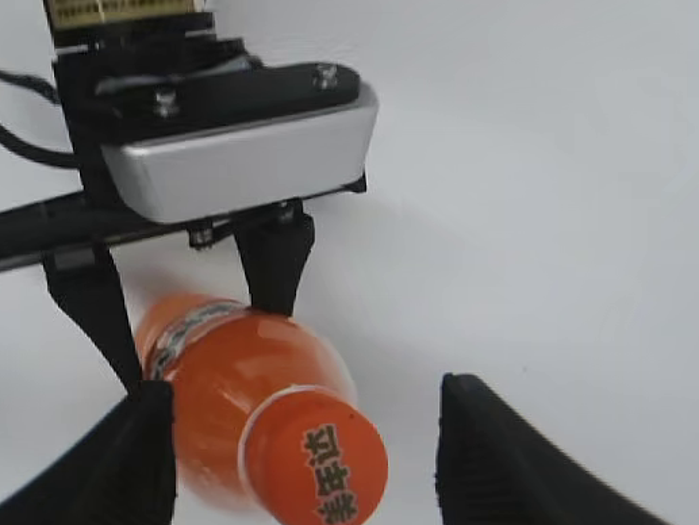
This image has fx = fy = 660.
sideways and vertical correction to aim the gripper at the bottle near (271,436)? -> 0.009 m to the left; 0.017 m down.
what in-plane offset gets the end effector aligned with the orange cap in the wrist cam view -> 0.000 m to the right; 0.021 m down.
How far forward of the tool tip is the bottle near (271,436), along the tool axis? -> Approximately 0.021 m.
